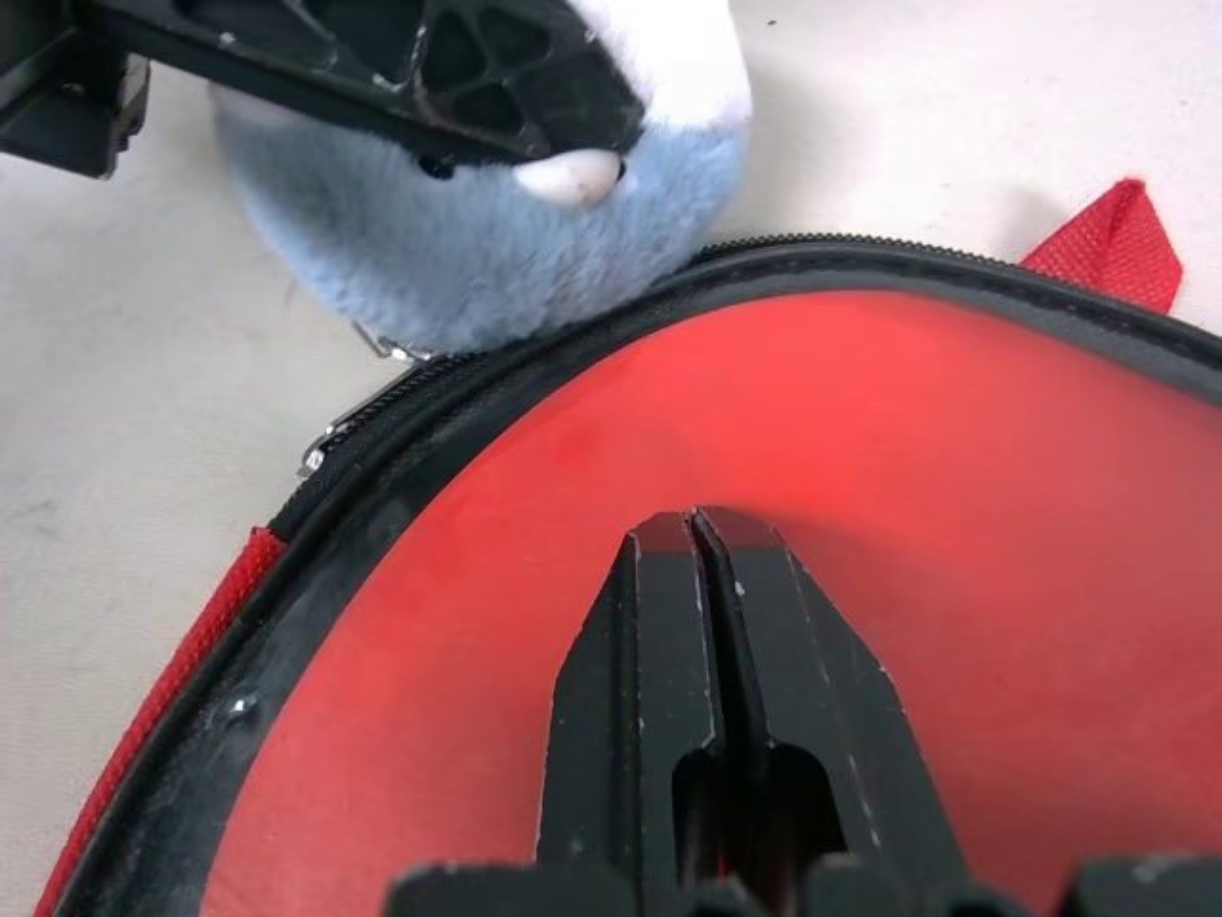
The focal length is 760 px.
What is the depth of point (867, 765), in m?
0.058
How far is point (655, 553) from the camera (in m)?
0.079
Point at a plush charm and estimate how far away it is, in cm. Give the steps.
Pixel: (447, 258)
Endpoints: (268, 239), (748, 119)
Span in the image = √((748 - 268)² + (239 - 119)²) = 495 px
Physical span ≈ 7.3 cm
Depth = focal length × physical span / span in the image = 760 × 7.3 / 495 = 11.2 cm
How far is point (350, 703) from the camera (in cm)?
10.0
